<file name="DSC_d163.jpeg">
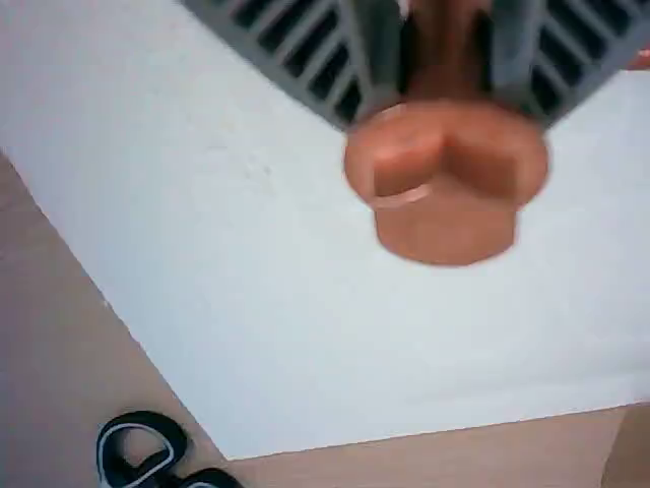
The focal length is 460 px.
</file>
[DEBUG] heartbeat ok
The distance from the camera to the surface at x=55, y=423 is 210 millimetres.
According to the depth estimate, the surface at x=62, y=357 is 224 millimetres from the camera.
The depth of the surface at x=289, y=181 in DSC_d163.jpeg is 209 millimetres.
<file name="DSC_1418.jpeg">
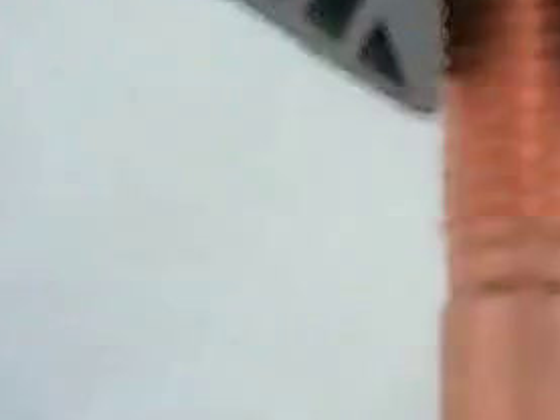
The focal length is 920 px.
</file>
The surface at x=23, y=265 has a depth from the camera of 158 millimetres.
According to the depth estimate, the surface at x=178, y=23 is 139 millimetres from the camera.
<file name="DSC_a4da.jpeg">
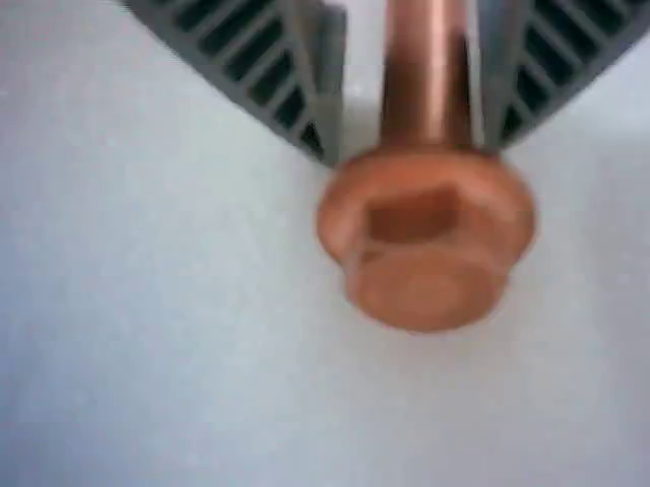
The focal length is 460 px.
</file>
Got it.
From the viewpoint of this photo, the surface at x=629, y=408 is 147 millimetres away.
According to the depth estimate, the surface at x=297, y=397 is 152 millimetres from the camera.
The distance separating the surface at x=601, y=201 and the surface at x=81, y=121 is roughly 116 millimetres.
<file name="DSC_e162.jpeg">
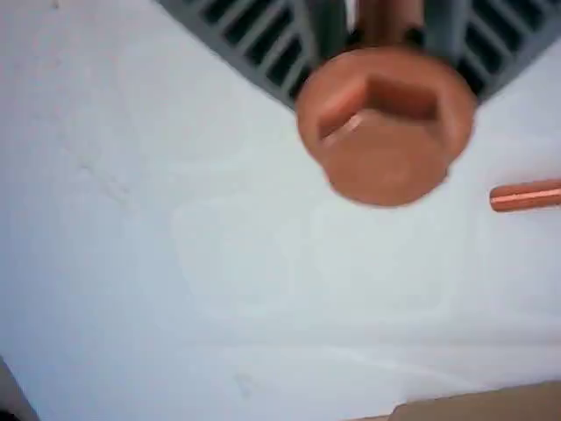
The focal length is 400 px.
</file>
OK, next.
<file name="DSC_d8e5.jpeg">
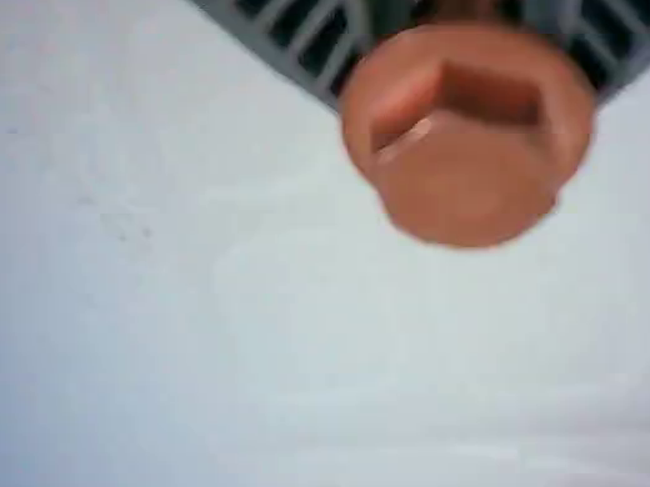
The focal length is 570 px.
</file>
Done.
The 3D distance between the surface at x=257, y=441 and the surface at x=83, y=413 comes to 72 millimetres.
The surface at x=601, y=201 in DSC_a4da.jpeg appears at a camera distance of 103 millimetres.
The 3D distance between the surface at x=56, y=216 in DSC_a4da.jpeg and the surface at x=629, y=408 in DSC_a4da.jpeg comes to 177 millimetres.
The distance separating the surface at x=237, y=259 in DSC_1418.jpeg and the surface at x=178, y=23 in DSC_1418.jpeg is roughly 40 millimetres.
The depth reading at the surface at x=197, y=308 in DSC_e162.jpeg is 263 millimetres.
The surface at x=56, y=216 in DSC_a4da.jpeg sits 113 millimetres from the camera.
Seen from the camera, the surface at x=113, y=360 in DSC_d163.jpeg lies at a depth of 233 millimetres.
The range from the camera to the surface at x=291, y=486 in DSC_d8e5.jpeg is 242 millimetres.
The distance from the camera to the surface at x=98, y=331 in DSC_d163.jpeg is 236 millimetres.
